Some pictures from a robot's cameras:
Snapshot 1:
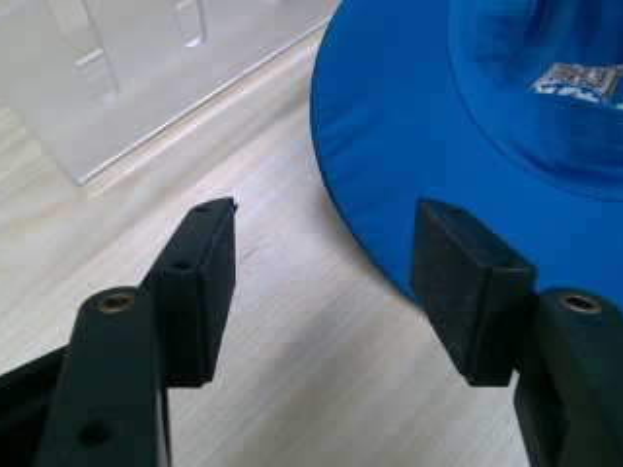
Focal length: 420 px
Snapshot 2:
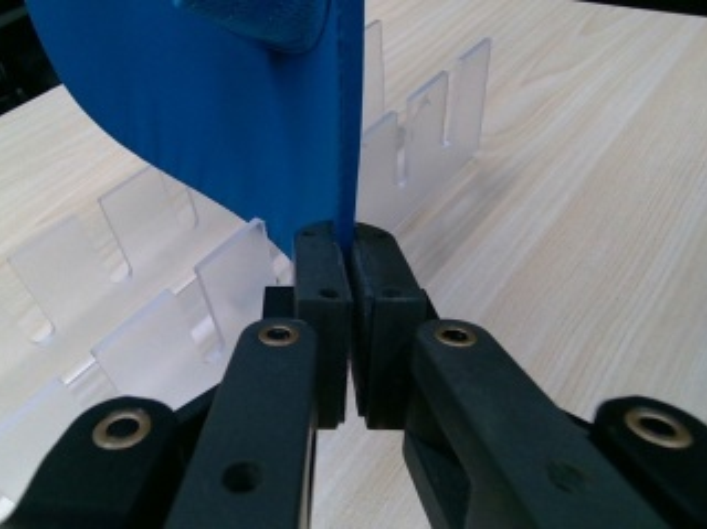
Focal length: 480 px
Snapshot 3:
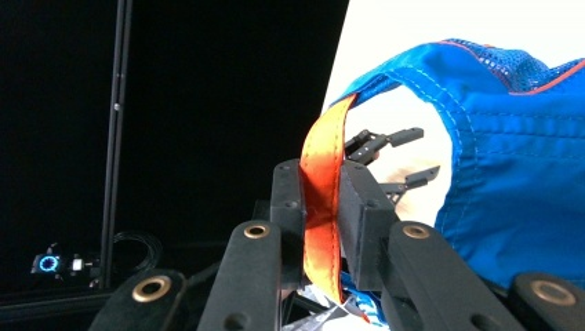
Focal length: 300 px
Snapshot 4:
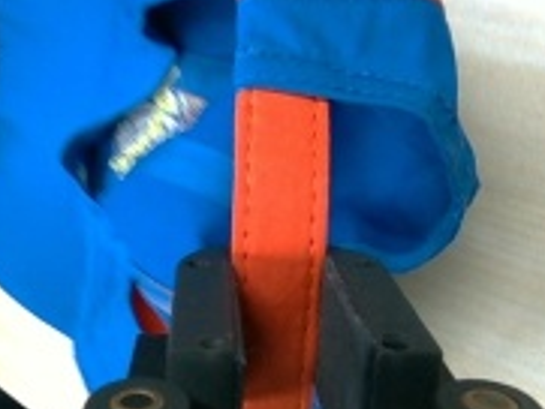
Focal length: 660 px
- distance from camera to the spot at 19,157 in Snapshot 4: 27.8 centimetres
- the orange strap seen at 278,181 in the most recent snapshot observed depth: 11.0 centimetres
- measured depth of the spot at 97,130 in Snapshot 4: 25.2 centimetres
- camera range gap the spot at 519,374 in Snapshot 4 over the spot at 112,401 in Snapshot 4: 11.8 centimetres
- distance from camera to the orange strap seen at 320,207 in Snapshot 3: 11.4 centimetres
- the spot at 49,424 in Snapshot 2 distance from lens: 12.5 centimetres
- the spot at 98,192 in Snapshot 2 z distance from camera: 28.8 centimetres
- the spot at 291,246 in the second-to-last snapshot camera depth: 8.0 centimetres
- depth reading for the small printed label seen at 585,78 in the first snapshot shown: 16.4 centimetres
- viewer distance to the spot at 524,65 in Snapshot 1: 16.7 centimetres
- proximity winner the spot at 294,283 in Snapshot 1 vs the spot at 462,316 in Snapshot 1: the spot at 462,316 in Snapshot 1
